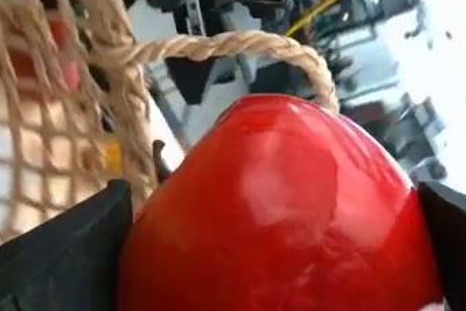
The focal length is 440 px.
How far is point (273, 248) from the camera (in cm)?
7.9
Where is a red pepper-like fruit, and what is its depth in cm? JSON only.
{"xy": [282, 232], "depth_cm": 8.0}
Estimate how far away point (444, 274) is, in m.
0.09
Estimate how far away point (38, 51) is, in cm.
28.0
